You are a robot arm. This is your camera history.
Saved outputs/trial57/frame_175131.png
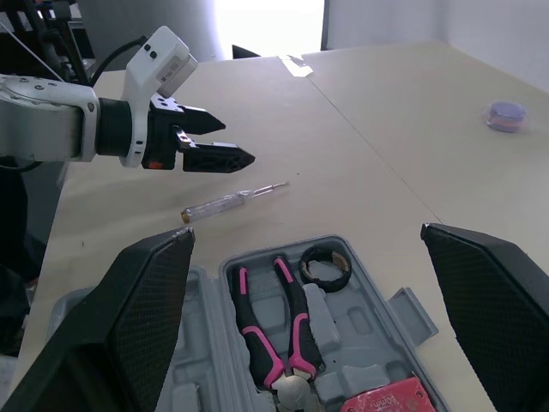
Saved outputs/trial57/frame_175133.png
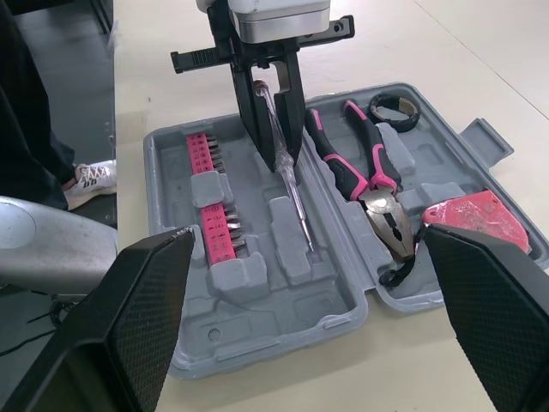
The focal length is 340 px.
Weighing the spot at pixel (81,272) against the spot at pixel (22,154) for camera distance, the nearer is the spot at pixel (81,272).
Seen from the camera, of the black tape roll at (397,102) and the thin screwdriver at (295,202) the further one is the black tape roll.
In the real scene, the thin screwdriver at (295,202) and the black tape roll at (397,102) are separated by 6.1 inches, point to point.
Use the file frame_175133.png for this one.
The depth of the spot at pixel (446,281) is 3.4 inches.
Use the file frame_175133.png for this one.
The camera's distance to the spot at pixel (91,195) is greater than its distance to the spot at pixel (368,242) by 35.9 inches.
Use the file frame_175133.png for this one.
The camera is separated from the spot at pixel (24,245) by 12.9 inches.
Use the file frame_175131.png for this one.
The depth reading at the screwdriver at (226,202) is 14.5 inches.
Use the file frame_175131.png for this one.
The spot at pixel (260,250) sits 11.7 inches from the camera.
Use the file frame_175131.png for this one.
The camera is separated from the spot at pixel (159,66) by 10.7 inches.
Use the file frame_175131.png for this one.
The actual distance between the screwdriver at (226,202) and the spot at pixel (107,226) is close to 4.9 inches.
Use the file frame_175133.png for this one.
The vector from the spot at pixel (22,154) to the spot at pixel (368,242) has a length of 34.1 inches.
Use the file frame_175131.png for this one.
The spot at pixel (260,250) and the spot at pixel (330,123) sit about 11.5 inches from each other.
